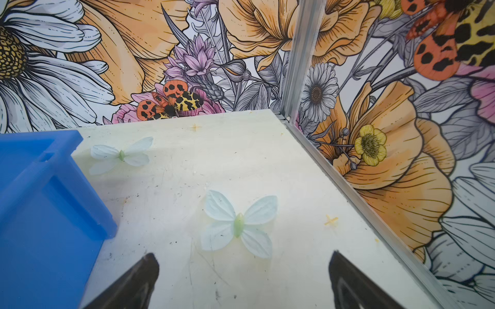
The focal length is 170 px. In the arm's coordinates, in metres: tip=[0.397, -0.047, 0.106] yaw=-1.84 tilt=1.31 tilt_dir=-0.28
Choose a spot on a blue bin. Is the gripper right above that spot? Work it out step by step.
Blue bin: pixel (57, 223)
Going straight down, the gripper lands at: (237, 306)
Error right in the picture ~ -0.145 m
Error up in the picture ~ 0.038 m
Picture right, in the arm's axes = (cos(yaw), sin(yaw)) = (cos(-1.84), sin(-1.84)) = (-0.266, -0.964)
Picture up, in the arm's axes = (-sin(yaw), cos(yaw)) = (0.964, -0.266)
Move = error right * picture right + error up * picture up = -0.145 * (-0.266, -0.964) + 0.038 * (0.964, -0.266) = (0.075, 0.130) m
Goal = tip + move = (0.397, -0.047) + (0.075, 0.130) = (0.472, 0.083) m
Distance to move = sqrt(0.075**2 + 0.130**2) = 0.150 m
Lined up (within 0.02 m)? 0.150 >= 0.02, so no
